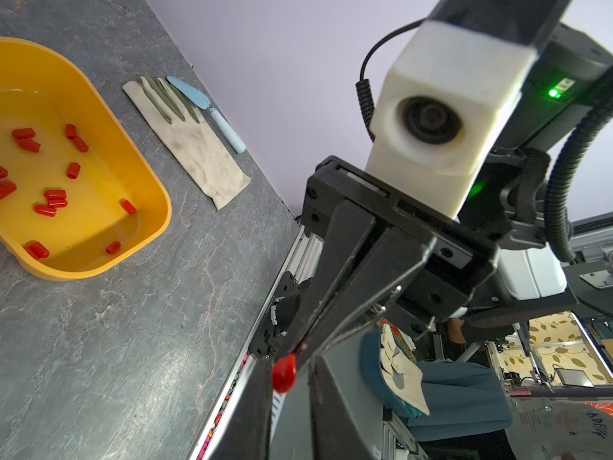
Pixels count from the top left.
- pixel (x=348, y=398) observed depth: 637 mm
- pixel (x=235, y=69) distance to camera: 579 mm
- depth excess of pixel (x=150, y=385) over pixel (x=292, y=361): 224 mm
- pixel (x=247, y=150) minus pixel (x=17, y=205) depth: 376 mm
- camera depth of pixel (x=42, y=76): 289 mm
